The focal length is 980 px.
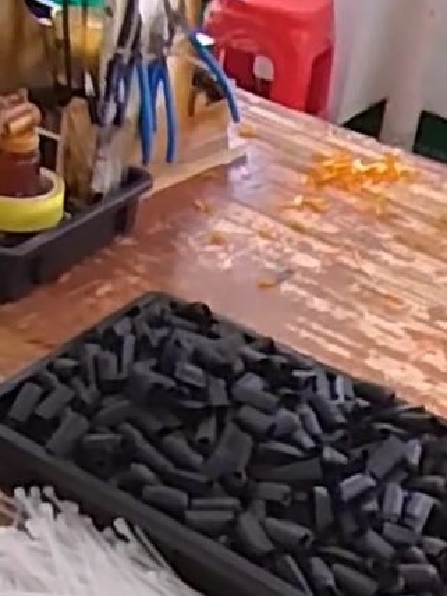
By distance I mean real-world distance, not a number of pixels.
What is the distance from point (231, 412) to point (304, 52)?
202.8cm

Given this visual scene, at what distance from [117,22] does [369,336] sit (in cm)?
41.5

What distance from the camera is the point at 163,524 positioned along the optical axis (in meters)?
0.612

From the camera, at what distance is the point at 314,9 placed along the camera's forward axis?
2.460 metres

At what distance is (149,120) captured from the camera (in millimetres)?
1103

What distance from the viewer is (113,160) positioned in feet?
3.402

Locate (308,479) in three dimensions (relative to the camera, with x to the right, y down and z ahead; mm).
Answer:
(57, 122, 645)

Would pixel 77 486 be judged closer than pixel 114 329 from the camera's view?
Yes

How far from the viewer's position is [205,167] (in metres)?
1.217

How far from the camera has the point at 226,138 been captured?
1.282m

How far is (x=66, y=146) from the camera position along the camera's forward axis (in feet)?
3.291

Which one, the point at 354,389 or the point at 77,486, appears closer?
the point at 77,486

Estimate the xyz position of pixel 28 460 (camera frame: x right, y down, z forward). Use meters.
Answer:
(-0.133, 0.111, 0.657)

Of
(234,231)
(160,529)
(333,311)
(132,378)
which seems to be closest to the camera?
(160,529)

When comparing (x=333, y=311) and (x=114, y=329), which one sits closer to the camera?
(x=114, y=329)

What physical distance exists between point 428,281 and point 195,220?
0.871 feet

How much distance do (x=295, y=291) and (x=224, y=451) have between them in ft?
1.239

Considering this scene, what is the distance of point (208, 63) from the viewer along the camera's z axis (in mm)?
1146

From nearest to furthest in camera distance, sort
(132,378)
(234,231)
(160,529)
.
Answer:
1. (160,529)
2. (132,378)
3. (234,231)

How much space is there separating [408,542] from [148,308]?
298 mm

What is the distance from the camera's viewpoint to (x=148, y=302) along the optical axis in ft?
2.688

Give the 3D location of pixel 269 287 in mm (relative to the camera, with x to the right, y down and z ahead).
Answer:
(47, -9, 1011)

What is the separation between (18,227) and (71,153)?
10.1 cm
